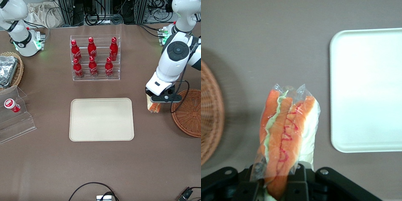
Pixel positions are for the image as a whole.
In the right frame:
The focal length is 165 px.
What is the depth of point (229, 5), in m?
0.350
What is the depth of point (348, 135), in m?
0.373
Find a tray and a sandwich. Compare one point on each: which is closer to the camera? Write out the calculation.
Tray: at (380, 89), depth ≈ 35.9 cm
Sandwich: at (287, 137), depth ≈ 12.7 cm
Compare the depths: 12.7 < 35.9
Answer: sandwich
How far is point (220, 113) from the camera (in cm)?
31.8
